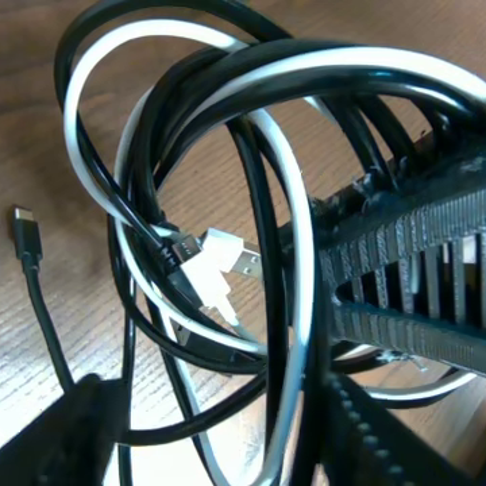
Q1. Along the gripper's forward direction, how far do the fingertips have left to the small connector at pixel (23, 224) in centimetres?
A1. 10.4 centimetres

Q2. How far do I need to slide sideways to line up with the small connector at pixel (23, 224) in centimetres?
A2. left 8.4 centimetres

